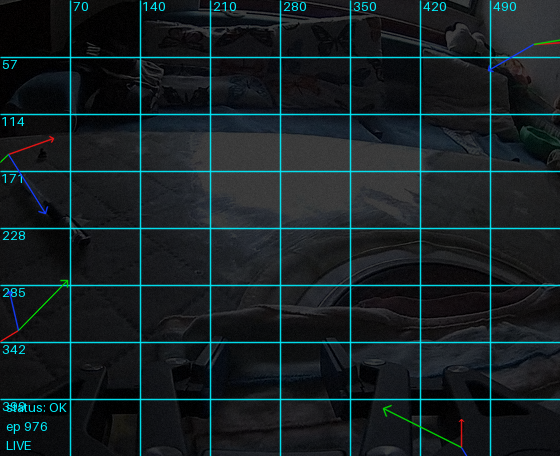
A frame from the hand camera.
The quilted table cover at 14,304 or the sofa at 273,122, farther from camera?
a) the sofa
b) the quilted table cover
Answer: a
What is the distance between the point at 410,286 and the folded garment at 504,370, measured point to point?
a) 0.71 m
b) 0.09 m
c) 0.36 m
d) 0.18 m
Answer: b
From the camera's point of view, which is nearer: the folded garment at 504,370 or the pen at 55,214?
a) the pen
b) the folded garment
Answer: b
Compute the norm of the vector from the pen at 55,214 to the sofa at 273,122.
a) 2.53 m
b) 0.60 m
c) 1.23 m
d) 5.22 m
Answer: c
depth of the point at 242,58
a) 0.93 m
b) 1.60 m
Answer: b
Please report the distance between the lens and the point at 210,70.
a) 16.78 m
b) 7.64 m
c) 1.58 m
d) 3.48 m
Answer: c
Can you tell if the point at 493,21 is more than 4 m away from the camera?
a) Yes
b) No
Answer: b
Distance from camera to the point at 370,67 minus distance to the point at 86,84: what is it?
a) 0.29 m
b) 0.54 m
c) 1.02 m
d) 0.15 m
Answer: b
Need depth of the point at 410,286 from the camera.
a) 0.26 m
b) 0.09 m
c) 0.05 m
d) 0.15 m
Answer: a
